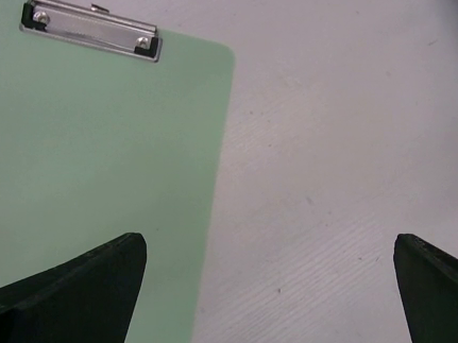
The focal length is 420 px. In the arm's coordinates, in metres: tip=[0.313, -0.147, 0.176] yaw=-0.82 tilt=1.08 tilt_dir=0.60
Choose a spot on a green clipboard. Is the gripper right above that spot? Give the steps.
Green clipboard: pixel (68, 149)
Going straight down, the gripper lands at: (213, 256)
Error right in the image ≈ -0.110 m
Error up in the image ≈ 0.078 m
Image right, in the arm's axes = (cos(yaw), sin(yaw)) = (cos(-0.82), sin(-0.82)) = (0.682, -0.731)
Image up, in the arm's axes = (-sin(yaw), cos(yaw)) = (0.731, 0.682)
Move = error right × image right + error up × image up = -0.110 × (0.682, -0.731) + 0.078 × (0.731, 0.682) = (-0.018, 0.134) m
Goal = tip + move = (0.313, -0.147) + (-0.018, 0.134) = (0.295, -0.013) m
Length of the move = √((-0.018)² + 0.134²) = 0.135 m
Lined up (within 0.02 m)? 0.135 ≥ 0.02, so no
